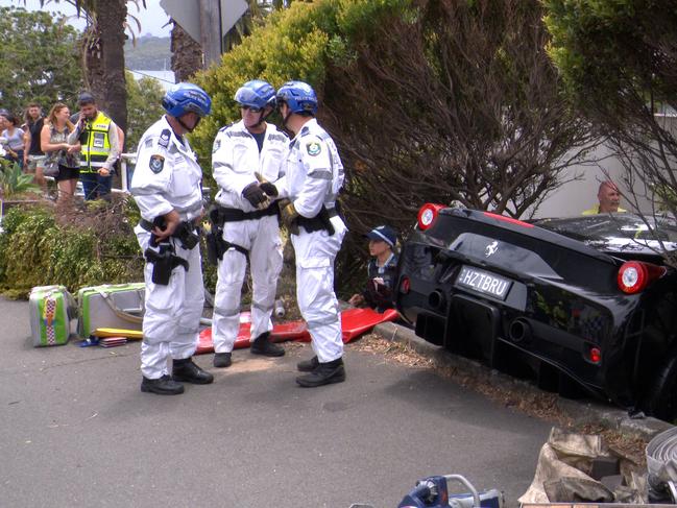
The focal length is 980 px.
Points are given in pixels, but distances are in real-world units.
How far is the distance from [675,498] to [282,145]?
425 cm

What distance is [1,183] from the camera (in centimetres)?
1284

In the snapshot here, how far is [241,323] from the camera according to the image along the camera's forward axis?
8.19m

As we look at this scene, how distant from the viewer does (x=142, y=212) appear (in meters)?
6.50

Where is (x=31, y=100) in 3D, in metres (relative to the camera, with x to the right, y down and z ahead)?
(-12.61, -6.31, 40.28)

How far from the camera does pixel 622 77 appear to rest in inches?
183

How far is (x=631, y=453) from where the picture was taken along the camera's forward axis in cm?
512

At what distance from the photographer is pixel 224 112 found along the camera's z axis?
27.9ft

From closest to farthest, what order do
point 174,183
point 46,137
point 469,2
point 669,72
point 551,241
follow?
1. point 669,72
2. point 551,241
3. point 174,183
4. point 469,2
5. point 46,137

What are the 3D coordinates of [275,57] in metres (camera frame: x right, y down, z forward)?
(-0.52, -1.64, 8.21)

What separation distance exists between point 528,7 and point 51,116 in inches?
280

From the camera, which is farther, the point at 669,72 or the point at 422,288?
the point at 422,288

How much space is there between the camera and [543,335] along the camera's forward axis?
5.39 metres

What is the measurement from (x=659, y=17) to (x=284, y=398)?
11.3 feet

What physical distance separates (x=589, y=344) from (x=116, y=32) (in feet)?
47.6

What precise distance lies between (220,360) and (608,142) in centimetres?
338

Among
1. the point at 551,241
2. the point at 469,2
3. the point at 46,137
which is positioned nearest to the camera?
the point at 551,241

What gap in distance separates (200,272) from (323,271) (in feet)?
3.13

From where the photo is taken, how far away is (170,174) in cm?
648

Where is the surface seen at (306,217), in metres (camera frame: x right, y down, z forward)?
(-0.22, -0.25, 6.58)

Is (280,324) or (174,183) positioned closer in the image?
(174,183)

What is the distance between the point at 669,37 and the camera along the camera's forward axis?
14.0ft

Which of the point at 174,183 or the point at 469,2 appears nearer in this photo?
the point at 174,183
